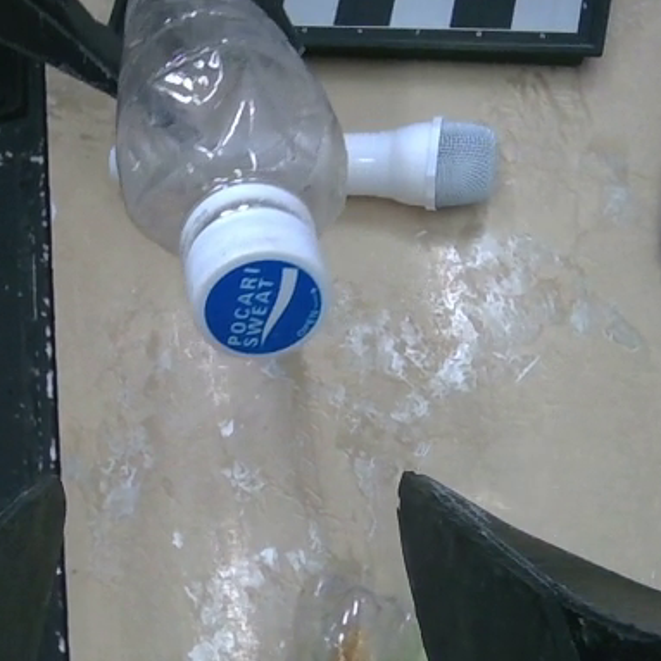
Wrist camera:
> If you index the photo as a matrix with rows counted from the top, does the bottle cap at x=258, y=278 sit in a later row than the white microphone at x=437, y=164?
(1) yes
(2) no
1
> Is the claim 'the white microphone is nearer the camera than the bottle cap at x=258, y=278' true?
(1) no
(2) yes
1
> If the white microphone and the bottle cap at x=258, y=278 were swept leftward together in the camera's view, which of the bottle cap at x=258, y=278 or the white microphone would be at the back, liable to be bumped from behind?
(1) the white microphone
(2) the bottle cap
1
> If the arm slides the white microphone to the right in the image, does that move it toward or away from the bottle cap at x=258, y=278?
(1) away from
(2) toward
1
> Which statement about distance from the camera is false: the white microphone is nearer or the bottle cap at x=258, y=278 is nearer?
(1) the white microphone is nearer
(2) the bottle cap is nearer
1
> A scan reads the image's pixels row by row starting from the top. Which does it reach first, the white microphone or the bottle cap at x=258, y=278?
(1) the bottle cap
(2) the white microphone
2
